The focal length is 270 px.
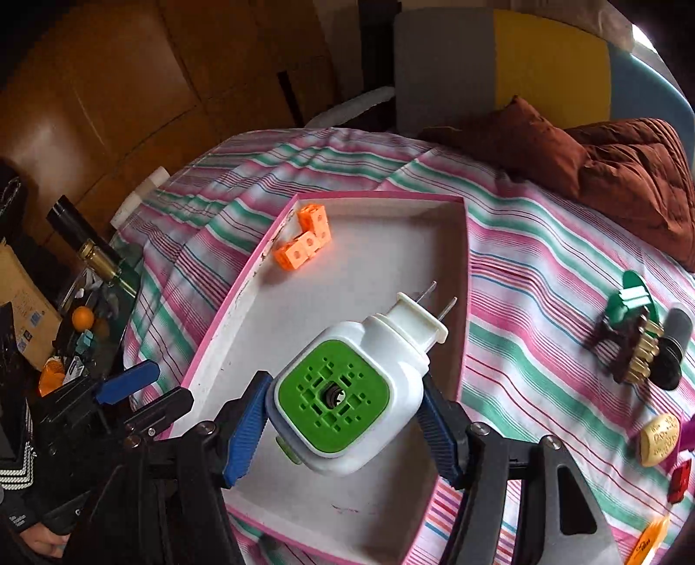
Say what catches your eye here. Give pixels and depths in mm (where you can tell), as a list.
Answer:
- green grille (348,391): 90 mm
- brown quilt (630,170)
- black cap (673,352)
- pink-rimmed white tray (465,270): 185 mm

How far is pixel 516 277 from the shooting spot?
19.1cm

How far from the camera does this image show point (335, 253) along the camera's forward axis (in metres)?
0.257

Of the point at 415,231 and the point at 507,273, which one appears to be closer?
the point at 507,273

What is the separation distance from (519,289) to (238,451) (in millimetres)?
218

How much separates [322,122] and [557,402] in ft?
2.540

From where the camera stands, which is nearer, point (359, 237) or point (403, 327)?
point (403, 327)

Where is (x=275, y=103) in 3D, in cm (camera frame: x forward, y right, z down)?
(90.2, -29.1, -88.0)

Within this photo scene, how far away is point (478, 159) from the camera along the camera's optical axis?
0.310 m

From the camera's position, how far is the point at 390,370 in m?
0.092

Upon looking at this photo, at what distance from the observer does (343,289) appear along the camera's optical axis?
0.756 feet

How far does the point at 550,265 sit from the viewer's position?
0.191m

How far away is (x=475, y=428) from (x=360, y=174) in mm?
344

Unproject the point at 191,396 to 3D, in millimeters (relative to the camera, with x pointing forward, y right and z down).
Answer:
(144, -96, 59)

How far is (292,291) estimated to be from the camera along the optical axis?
24.3 centimetres

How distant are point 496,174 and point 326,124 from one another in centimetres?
52.4

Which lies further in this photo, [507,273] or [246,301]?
[246,301]

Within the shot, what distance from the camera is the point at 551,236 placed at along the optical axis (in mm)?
206
